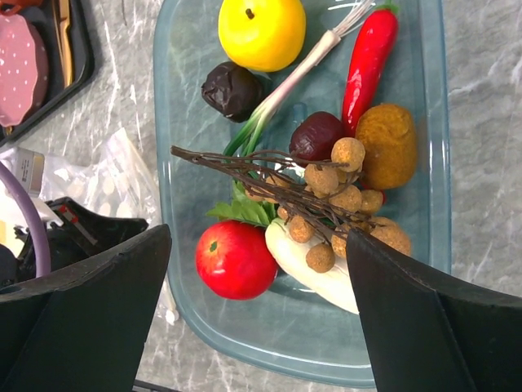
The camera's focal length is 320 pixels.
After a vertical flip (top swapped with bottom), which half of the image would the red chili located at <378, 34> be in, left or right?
Right.
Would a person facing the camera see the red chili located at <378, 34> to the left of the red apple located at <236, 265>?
Yes.
